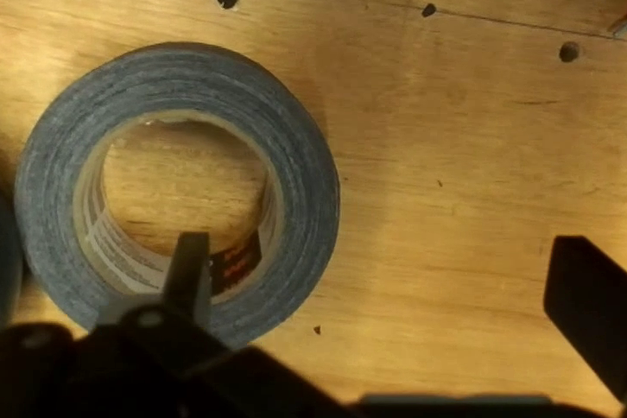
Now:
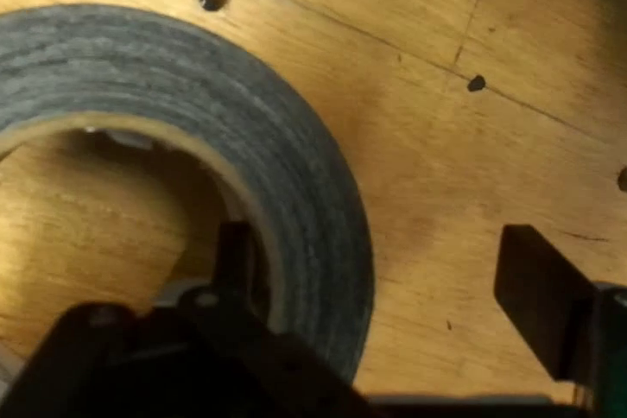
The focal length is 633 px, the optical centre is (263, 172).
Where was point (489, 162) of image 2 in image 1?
[449, 64]
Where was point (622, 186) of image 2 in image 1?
[564, 59]
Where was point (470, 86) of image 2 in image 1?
[424, 13]
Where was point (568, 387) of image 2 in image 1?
[543, 212]
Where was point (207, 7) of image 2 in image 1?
[226, 6]
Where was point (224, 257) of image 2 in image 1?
on the gripper
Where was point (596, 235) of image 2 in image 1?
[547, 99]
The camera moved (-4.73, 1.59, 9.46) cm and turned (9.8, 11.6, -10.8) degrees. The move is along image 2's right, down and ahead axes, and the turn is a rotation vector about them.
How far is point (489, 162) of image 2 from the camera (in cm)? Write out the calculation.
Same point in image 1: (449, 64)
Lens distortion: small
With the camera's turn undone = (449, 64) rotated by (-9.8, -11.6, 10.8) degrees = (321, 198)
Parallax in x = 321 - 489 = -168 px
Pixels from centre = 321 - 263 = 58 px
Depth = (focal length * move right - pixels from centre * move ahead) / parallax = (633 * (-4.73) - 58 * 9.46) / (-168) = (-2994.09 - 548.68) / (-168) = -3542.77 / (-168) = 21.1 cm
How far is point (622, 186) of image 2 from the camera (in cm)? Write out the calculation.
Same point in image 1: (564, 59)
Lens distortion: small
With the camera's turn undone = (564, 59) rotated by (-9.8, -11.6, 10.8) degrees = (422, 214)
Parallax in x = 422 - 622 = -200 px
Pixels from centre = 422 - 263 = 159 px
Depth = (focal length * move right - pixels from centre * move ahead) / parallax = (633 * (-4.73) - 159 * 9.46) / (-200) = (-2994.09 - 1504.14) / (-200) = -4498.23 / (-200) = 22.5 cm
